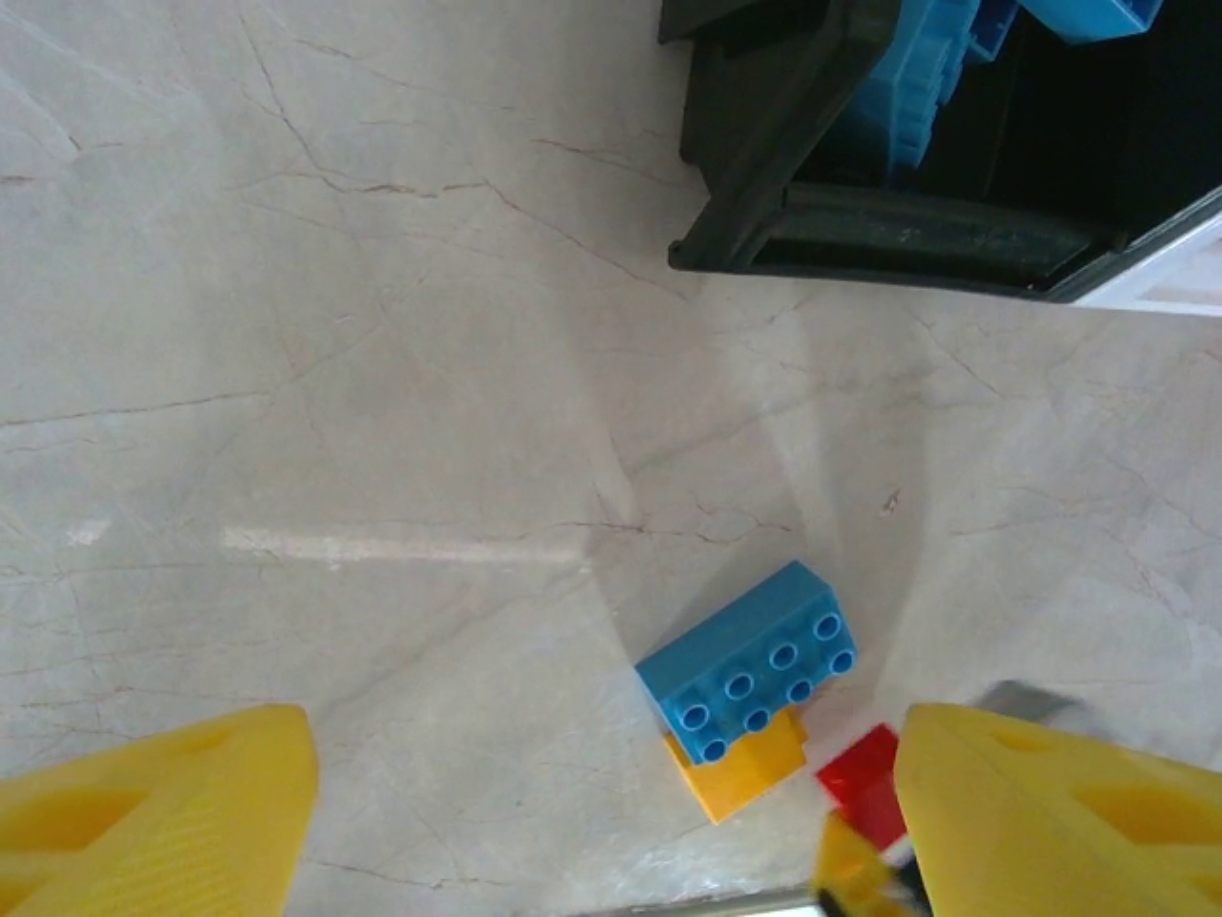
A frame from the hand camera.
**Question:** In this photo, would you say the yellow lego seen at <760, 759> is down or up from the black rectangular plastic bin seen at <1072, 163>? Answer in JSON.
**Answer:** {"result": "down"}

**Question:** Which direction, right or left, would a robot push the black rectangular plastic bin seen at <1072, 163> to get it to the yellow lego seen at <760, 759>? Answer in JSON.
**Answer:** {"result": "left"}

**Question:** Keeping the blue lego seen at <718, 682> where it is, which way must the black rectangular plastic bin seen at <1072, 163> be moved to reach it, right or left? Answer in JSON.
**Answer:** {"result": "left"}

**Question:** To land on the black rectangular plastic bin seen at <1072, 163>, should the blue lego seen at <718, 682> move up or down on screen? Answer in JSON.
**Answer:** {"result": "up"}

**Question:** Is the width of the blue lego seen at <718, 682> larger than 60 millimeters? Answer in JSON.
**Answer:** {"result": false}

